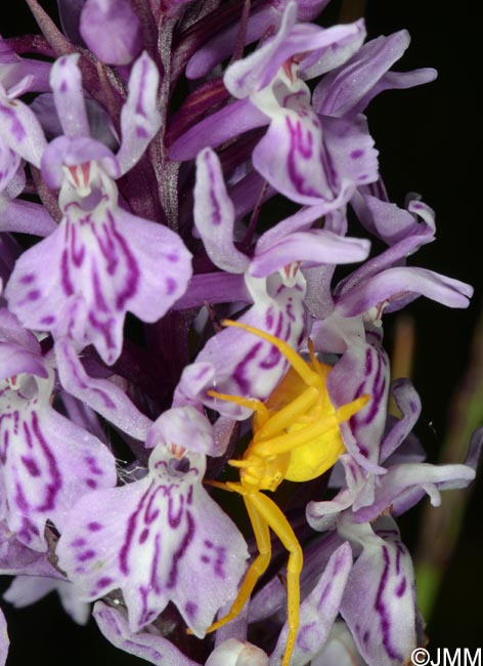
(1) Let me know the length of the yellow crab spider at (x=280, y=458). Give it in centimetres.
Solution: 1.8 cm, roughly.
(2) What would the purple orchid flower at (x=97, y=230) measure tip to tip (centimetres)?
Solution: Maybe 1.6 cm.
